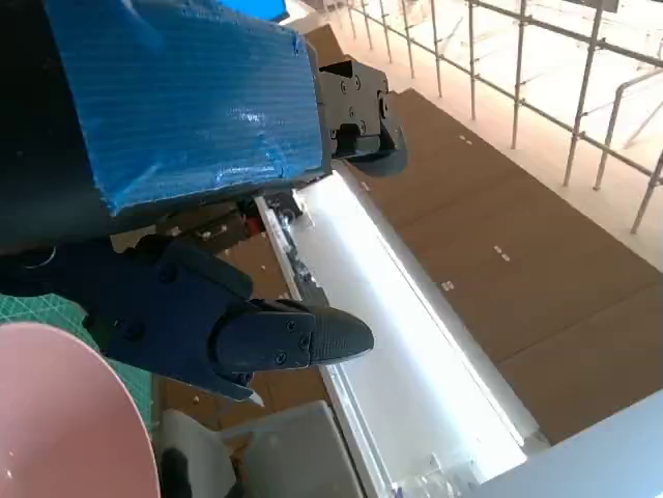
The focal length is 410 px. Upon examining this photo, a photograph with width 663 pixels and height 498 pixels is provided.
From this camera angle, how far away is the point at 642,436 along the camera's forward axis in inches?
31.97

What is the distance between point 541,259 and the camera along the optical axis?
1.87 m

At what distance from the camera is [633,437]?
815 mm

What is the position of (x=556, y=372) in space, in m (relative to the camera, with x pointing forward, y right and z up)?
(1.527, 0.859, -0.460)

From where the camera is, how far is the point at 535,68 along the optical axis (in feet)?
8.96

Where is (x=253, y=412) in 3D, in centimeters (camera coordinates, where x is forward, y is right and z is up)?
(166.7, -31.6, -66.1)

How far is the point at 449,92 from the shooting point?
334.3 cm

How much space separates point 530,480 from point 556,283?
1163 mm

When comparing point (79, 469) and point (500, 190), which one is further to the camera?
point (500, 190)

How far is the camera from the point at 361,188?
2.64m

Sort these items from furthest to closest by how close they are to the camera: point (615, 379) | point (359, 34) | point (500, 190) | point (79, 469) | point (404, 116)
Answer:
1. point (359, 34)
2. point (404, 116)
3. point (500, 190)
4. point (615, 379)
5. point (79, 469)

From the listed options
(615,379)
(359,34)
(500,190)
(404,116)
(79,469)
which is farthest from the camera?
(359,34)

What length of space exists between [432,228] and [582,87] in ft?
4.38

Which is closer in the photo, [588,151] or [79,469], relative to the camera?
[79,469]

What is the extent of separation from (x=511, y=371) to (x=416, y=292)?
2.036 feet

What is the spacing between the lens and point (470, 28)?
9.843ft

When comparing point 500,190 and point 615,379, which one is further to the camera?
point 500,190

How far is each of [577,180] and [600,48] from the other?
29.32 inches

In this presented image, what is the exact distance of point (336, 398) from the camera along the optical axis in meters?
1.68

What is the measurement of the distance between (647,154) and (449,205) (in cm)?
120.7

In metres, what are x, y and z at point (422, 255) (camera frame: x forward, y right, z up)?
(2.112, 0.477, -0.022)

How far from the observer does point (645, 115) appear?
226.9 centimetres

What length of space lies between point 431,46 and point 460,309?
2669 mm
